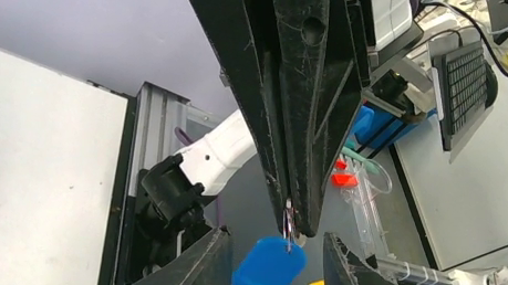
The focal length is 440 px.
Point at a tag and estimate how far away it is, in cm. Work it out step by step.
Location: (273, 263)
Edges: (249, 254), (289, 284)
Apparent span = √((289 - 249)² + (284 - 254)²) = 50 px
Real span ≈ 2.2 cm
Depth = focal length · real span / apparent span = 440 · 2.2 / 50 = 19.4 cm
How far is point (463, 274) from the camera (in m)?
1.037
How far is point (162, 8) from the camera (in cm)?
68.8
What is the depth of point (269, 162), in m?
0.172
